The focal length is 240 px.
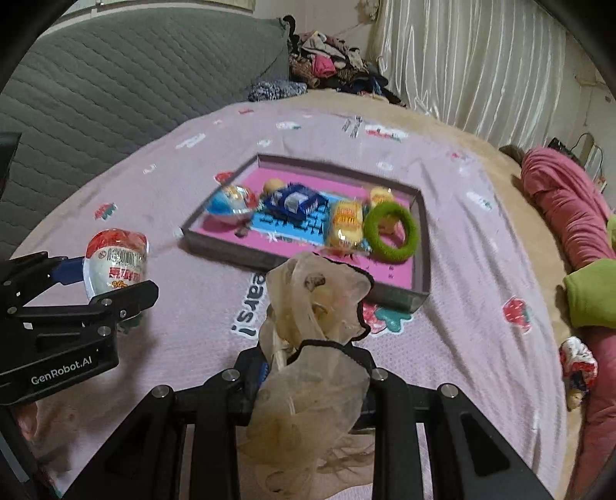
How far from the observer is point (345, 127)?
0.60 m

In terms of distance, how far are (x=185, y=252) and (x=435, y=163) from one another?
59.6 cm

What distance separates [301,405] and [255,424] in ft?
0.06

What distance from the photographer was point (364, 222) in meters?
0.29

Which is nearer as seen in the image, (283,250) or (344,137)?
(283,250)

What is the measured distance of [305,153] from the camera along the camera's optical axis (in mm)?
451

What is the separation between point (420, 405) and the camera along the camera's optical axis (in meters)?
0.07

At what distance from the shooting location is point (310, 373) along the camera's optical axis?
0.08 meters

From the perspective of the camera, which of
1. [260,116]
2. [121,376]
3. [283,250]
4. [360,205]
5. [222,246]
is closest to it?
[121,376]

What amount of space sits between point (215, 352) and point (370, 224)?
222 mm

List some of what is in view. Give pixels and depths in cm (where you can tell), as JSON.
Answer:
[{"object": "pink floor", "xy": [398, 274], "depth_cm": 27.0}, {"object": "black tie", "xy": [312, 346]}]

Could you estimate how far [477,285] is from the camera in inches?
10.38

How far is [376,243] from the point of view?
0.892 ft

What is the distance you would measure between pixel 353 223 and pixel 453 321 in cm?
16.9

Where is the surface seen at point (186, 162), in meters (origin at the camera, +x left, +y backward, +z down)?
(0.254, -0.424, -0.227)

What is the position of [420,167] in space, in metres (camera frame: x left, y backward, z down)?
(-0.265, -0.461, -0.234)

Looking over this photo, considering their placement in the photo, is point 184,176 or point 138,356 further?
point 184,176

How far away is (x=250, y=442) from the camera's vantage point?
66mm
